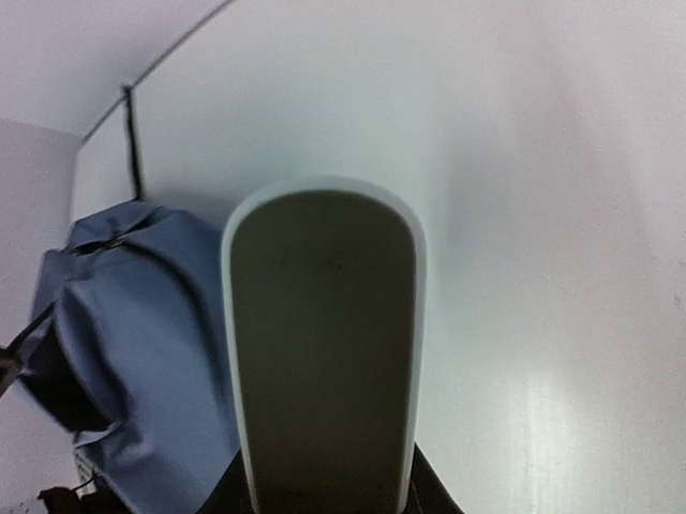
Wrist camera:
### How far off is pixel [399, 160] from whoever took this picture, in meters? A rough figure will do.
0.26 metres

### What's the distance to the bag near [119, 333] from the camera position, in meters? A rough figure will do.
0.26 metres

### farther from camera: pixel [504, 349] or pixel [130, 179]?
pixel [130, 179]

